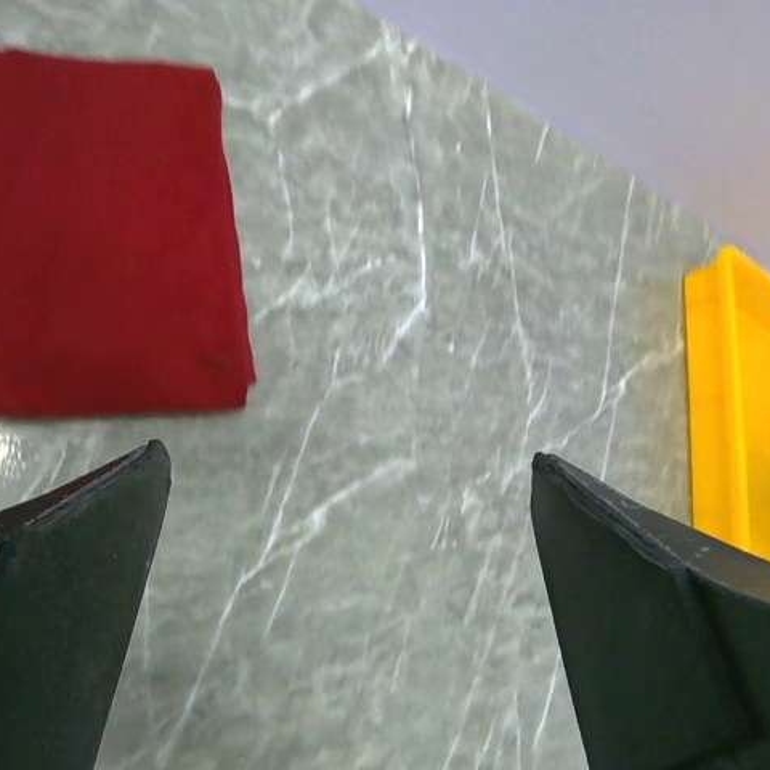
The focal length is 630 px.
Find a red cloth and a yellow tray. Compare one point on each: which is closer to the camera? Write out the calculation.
Red cloth: pixel (52, 249), depth ≈ 33.8 cm
Yellow tray: pixel (769, 496), depth ≈ 77.6 cm
Comparison: 33.8 < 77.6
Answer: red cloth
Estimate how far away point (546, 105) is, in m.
0.653
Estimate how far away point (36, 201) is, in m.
0.338
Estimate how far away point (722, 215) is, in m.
0.816
